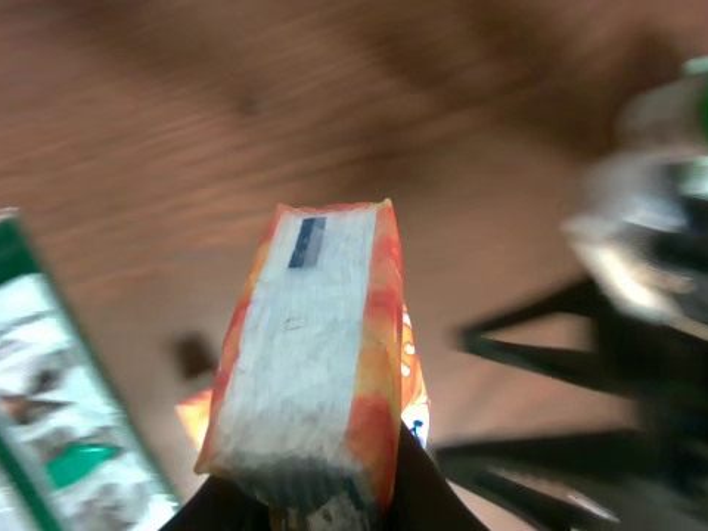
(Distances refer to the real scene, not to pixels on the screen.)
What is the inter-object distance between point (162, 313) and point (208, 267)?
4.5cm

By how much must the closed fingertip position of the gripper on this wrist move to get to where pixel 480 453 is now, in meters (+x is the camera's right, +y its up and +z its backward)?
(0.054, -0.036, -0.085)

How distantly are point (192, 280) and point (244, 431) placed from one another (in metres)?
0.287

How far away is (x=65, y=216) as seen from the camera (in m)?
0.305

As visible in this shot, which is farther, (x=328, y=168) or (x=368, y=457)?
(x=328, y=168)

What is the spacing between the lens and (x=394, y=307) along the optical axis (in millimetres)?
78

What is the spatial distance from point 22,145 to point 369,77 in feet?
0.810

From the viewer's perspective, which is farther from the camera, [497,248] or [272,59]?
[497,248]

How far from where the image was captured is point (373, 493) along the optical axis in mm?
64

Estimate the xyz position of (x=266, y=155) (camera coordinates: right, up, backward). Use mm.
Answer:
(-64, 80, -345)

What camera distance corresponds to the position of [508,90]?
405 mm

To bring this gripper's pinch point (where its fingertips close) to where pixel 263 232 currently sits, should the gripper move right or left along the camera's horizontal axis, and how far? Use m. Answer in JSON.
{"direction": "left", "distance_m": 0.059}

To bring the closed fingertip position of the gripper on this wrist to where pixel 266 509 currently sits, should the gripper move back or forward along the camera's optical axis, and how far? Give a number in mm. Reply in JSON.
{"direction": "back", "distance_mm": 29}

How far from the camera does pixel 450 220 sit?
39.4cm

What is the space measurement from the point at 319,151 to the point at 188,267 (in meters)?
0.129

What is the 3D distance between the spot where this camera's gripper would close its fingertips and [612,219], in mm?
109

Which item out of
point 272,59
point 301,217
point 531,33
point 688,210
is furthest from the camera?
point 531,33

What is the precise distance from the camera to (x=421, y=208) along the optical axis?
38.6 centimetres

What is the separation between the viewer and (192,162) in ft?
1.080

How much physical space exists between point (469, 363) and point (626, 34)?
32.2 cm

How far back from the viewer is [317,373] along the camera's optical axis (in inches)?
2.69

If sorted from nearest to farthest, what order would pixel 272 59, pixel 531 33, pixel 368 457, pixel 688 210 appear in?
1. pixel 368 457
2. pixel 688 210
3. pixel 272 59
4. pixel 531 33

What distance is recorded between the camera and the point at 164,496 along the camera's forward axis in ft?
1.063

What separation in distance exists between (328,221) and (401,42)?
0.332 metres

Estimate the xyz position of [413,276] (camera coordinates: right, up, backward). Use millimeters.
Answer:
(47, -9, -387)

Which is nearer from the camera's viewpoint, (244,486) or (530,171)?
(244,486)

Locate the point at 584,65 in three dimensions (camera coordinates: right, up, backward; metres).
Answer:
(0.199, 0.173, -0.427)
